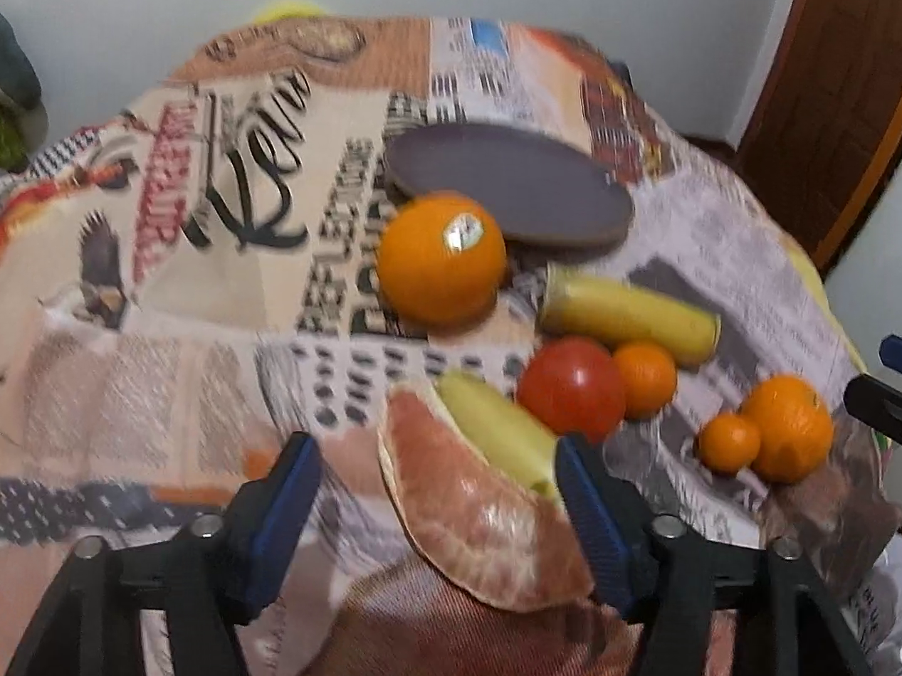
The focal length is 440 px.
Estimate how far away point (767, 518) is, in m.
0.156
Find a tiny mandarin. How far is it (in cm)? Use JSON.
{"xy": [729, 438], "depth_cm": 17.4}
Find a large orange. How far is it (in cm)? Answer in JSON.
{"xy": [440, 261], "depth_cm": 20.1}
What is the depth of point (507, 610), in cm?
13.0
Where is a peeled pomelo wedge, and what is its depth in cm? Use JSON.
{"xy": [492, 534], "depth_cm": 13.1}
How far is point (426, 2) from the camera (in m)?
1.087
